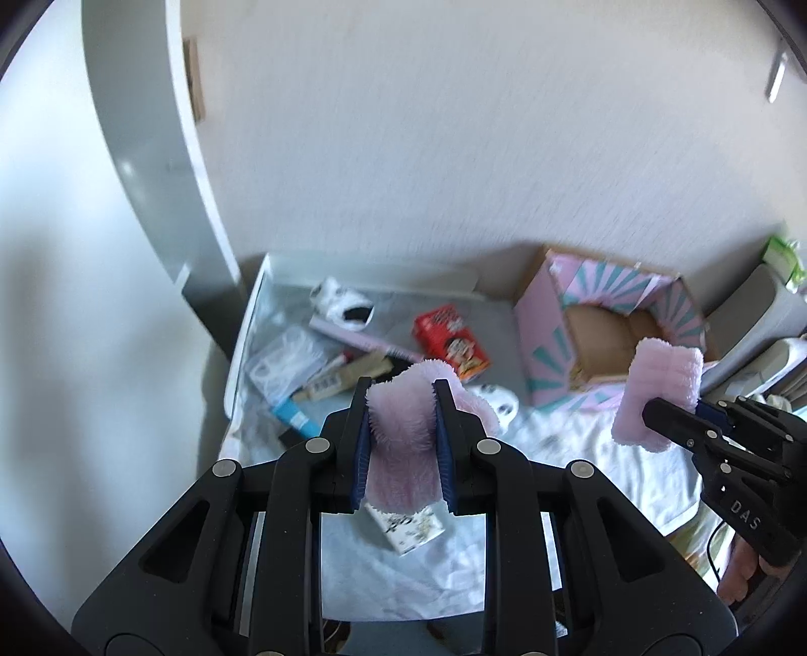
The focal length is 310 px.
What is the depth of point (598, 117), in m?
0.202
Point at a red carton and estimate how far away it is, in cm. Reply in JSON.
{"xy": [441, 331], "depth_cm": 37.7}
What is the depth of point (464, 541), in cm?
25.2
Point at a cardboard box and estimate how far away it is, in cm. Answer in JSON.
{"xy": [584, 306], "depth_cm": 42.3}
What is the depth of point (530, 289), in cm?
38.8
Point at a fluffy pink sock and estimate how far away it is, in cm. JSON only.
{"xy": [402, 477], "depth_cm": 10.6}
